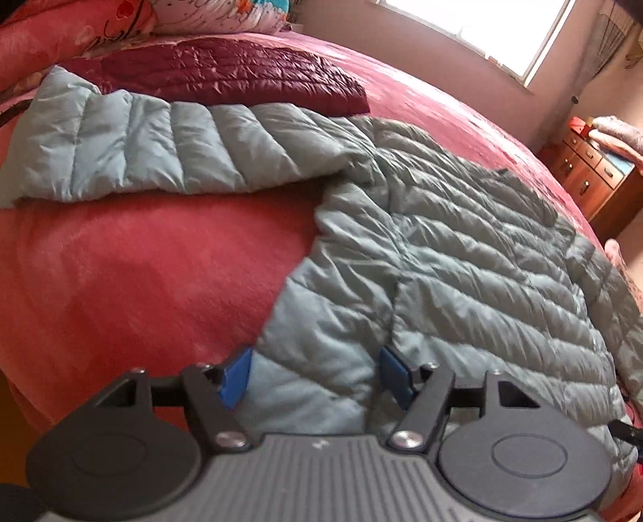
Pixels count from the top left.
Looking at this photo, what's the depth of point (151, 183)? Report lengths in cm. 19 cm.
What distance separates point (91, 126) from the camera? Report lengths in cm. 17 cm.
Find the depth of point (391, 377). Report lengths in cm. 12 cm.
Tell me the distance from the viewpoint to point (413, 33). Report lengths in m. 1.60 m.
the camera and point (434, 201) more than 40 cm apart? Nope.
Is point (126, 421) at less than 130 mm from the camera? Yep.
